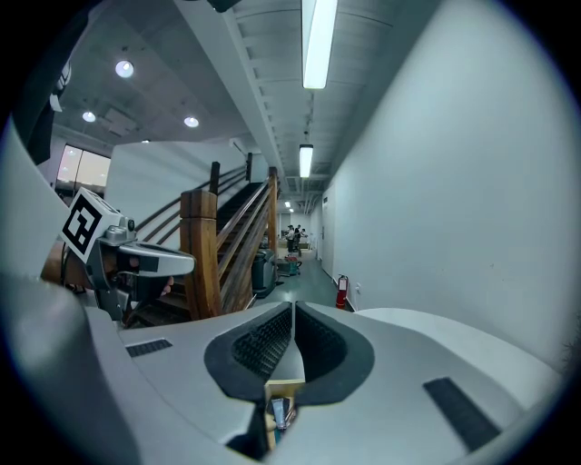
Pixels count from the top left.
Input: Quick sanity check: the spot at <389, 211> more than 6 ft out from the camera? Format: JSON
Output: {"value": false}
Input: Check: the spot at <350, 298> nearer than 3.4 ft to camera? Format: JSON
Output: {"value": false}
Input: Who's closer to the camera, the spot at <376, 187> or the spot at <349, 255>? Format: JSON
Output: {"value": "spot at <376, 187>"}
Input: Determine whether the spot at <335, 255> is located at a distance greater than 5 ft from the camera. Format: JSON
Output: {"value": true}
